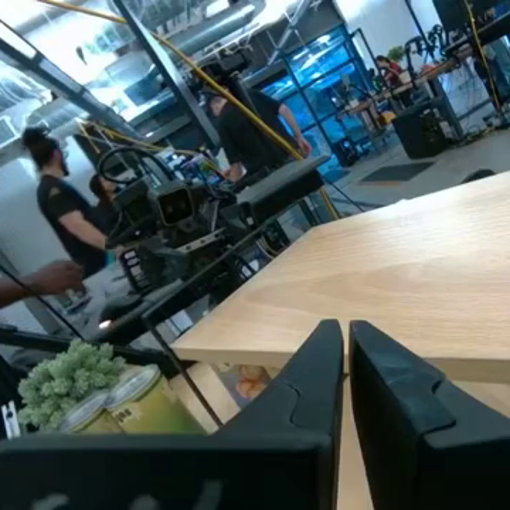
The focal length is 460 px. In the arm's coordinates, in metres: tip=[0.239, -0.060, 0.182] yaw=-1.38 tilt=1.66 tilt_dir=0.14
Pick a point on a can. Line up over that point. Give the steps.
Can: pixel (146, 408)
Going straight down, the gripper lands at: (435, 489)
Error right in the image: about -0.268 m
Error up in the image: about 0.327 m
Image right, in the arm's axes = (cos(yaw), sin(yaw)) = (cos(-1.38), sin(-1.38)) = (0.190, -0.982)
Image up, in the arm's axes = (-sin(yaw), cos(yaw)) = (0.982, 0.190)
Move = error right * image right + error up * image up = -0.268 * (0.190, -0.982) + 0.327 * (0.982, 0.190) = (0.270, 0.325) m
Goal = tip + move = (0.239, -0.060) + (0.270, 0.325) = (0.509, 0.265) m
Length of the move = sqrt(0.270^2 + 0.325^2) = 0.423 m
Lined up already (within 0.02 m)? 0.423 >= 0.02, so no
